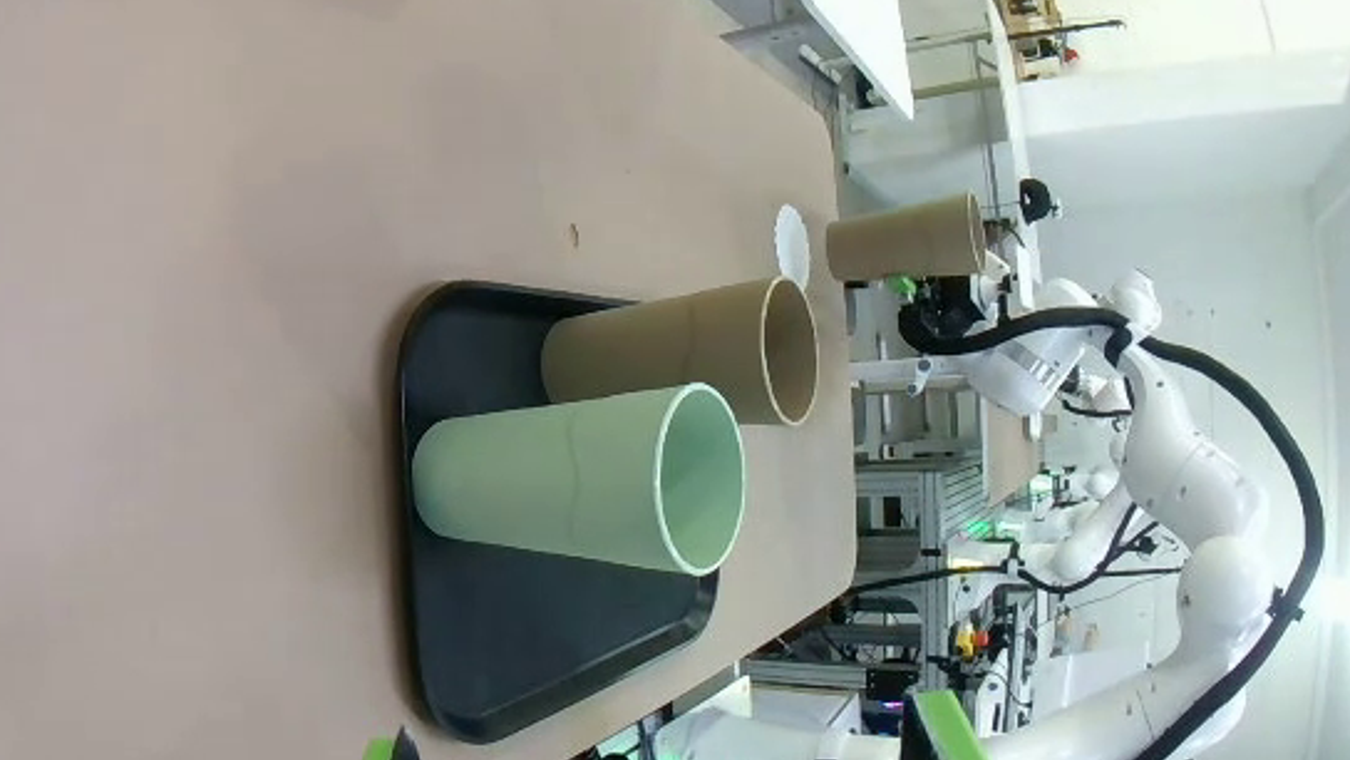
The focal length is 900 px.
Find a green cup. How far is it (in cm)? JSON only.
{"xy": [579, 490], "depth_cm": 39.6}
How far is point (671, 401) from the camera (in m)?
0.387
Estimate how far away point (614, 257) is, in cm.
65.2
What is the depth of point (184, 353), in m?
0.354
